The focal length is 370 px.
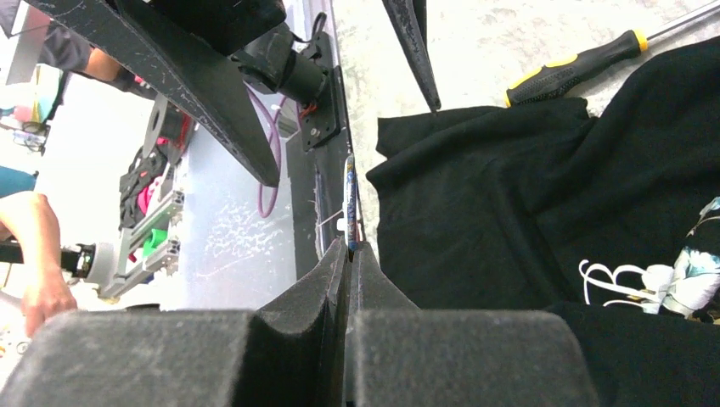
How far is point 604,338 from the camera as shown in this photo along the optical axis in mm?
190

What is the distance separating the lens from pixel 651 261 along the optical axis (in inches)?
9.44

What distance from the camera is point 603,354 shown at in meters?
0.188

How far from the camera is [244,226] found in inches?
23.97

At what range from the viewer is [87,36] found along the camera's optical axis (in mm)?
129

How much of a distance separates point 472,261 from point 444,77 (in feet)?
0.670

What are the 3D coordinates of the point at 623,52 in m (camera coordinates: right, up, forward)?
(0.191, 0.111, 0.270)

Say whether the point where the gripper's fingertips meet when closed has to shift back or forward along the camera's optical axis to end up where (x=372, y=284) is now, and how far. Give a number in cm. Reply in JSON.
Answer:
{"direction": "back", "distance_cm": 5.6}

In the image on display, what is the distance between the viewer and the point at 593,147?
264 millimetres

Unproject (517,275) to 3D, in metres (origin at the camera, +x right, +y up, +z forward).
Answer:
(0.120, -0.059, 0.292)

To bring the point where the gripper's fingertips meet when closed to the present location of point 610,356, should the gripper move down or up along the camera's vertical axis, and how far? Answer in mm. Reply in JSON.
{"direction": "down", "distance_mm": 61}

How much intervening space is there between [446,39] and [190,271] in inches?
24.01

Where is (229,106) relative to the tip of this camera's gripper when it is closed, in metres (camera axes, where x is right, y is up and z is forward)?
(-0.055, 0.061, 0.014)

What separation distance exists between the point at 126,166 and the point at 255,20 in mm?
1492

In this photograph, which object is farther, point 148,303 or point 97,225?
point 97,225

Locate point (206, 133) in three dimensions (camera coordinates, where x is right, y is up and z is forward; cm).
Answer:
(-36.2, 15.5, 83.0)

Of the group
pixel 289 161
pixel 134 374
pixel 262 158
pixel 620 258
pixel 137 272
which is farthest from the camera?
pixel 137 272

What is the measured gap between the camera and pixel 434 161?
36.3 centimetres

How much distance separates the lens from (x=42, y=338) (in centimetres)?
3.2

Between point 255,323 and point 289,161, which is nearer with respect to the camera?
point 255,323

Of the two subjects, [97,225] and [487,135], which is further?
[97,225]

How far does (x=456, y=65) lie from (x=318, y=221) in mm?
249

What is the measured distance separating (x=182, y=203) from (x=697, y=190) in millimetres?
860

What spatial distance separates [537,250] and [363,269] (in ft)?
0.717

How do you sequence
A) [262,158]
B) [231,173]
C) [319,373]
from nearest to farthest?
1. [319,373]
2. [262,158]
3. [231,173]

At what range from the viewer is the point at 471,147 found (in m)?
0.338

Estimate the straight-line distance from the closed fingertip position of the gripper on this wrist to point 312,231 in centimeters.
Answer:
34.0
